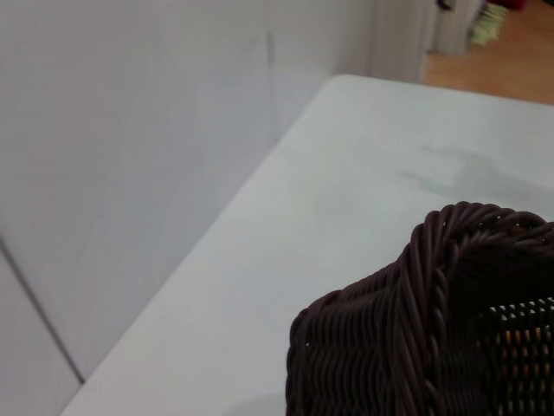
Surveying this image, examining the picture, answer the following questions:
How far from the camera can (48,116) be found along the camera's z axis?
0.369m

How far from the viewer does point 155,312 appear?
54.4 cm

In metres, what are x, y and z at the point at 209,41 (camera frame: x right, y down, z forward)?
(-0.062, -0.169, 0.528)

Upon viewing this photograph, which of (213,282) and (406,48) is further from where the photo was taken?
(406,48)

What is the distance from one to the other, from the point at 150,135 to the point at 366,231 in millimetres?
283

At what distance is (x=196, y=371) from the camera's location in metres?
0.493

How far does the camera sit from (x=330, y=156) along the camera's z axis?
0.735 m

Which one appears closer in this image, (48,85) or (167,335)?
(48,85)

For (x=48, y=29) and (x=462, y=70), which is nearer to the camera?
(x=48, y=29)

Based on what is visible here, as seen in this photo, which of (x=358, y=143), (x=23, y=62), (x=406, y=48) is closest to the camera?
(x=23, y=62)

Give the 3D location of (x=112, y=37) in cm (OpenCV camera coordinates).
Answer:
(-12.1, -13.2, 40.7)

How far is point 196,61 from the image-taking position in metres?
0.517

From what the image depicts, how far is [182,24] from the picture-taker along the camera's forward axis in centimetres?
48.1

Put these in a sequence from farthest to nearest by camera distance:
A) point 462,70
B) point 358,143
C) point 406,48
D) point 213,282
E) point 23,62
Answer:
point 462,70 > point 406,48 > point 358,143 > point 213,282 > point 23,62

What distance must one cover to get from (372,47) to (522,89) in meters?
1.012

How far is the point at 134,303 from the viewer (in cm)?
51.9

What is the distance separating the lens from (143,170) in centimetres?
48.2

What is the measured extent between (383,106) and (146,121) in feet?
1.509

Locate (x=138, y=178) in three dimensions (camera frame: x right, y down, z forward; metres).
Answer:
(-0.119, -0.029, 0.477)

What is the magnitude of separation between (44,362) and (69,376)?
42mm

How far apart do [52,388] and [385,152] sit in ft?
1.663

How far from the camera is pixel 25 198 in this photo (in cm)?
36.5

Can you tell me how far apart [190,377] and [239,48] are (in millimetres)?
350
